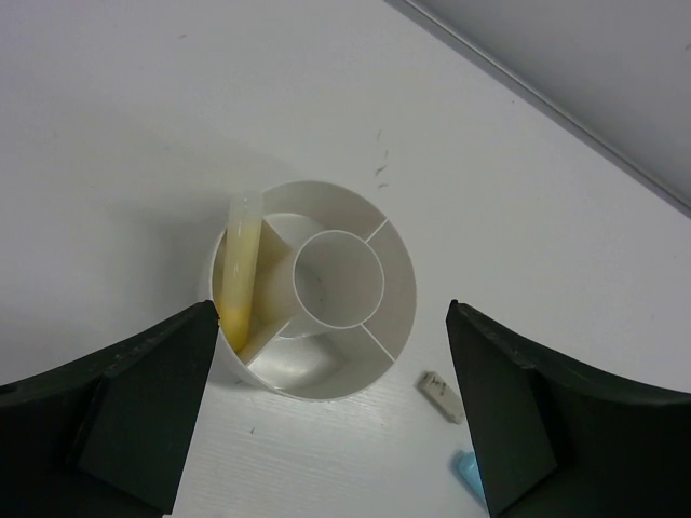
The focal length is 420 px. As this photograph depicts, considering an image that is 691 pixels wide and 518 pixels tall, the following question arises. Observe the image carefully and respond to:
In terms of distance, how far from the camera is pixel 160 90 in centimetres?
35.4

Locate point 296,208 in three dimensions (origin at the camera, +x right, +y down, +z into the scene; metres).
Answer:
(-0.043, -0.041, 0.343)

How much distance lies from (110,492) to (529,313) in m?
0.48

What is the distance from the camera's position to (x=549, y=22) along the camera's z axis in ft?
1.82

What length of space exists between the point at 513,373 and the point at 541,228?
1.625 ft

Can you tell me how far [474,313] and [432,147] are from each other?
1.266 ft

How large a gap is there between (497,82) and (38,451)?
2.037 feet

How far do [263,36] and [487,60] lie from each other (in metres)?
0.33

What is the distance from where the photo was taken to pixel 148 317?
12.22 inches

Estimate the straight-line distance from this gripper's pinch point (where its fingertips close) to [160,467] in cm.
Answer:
6.9

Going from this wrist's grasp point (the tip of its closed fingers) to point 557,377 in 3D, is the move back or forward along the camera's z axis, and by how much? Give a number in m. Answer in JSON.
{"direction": "back", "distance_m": 0.069}

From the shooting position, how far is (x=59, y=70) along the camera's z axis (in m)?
0.32

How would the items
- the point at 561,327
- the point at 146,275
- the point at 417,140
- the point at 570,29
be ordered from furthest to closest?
the point at 570,29
the point at 561,327
the point at 417,140
the point at 146,275

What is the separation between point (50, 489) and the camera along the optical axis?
2.68 inches

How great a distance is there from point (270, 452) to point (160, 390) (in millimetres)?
252

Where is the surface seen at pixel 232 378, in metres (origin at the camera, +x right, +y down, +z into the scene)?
(-0.091, 0.092, 0.328)

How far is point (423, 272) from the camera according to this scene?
43.4cm

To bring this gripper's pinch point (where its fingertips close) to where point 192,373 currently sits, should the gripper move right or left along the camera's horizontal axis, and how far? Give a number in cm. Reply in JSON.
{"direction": "left", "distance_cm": 4.1}

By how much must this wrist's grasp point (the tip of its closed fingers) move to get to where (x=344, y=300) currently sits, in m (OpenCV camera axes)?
(0.003, 0.011, 0.162)

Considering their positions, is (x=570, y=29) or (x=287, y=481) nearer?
(x=287, y=481)

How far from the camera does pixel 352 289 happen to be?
0.994ft

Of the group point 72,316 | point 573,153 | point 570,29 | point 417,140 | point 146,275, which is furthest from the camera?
point 573,153

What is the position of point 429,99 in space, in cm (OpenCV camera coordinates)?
(9.4, -18.9, 49.8)

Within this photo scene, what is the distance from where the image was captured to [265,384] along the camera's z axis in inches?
9.95

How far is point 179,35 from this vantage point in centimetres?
37.3

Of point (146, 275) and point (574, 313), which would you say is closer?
point (146, 275)

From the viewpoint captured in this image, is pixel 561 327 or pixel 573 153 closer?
pixel 561 327
